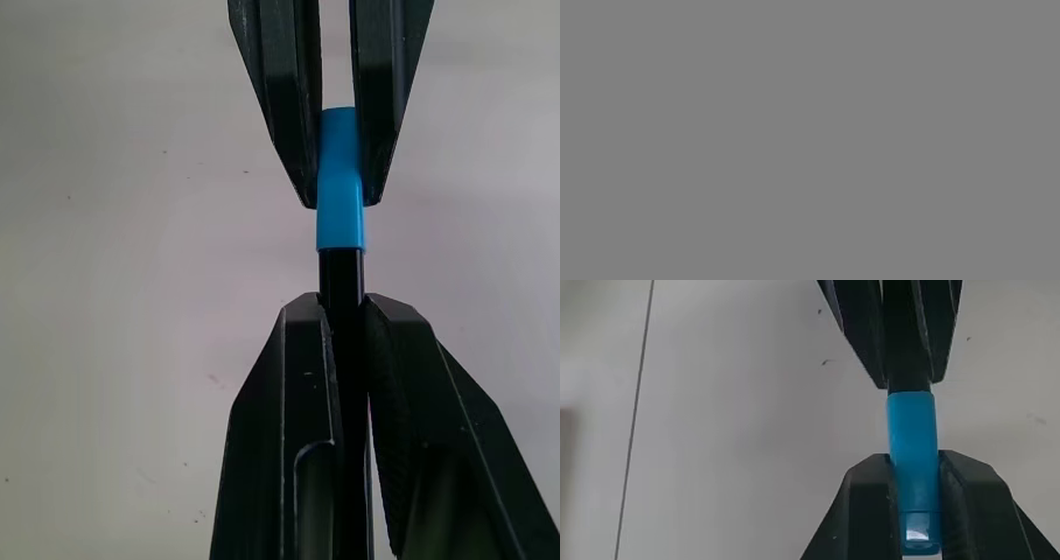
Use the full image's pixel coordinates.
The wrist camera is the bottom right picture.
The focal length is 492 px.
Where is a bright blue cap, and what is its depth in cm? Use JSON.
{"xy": [913, 429], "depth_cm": 10.1}
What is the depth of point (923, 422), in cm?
10.1
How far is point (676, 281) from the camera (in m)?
0.25
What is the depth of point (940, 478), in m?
0.10
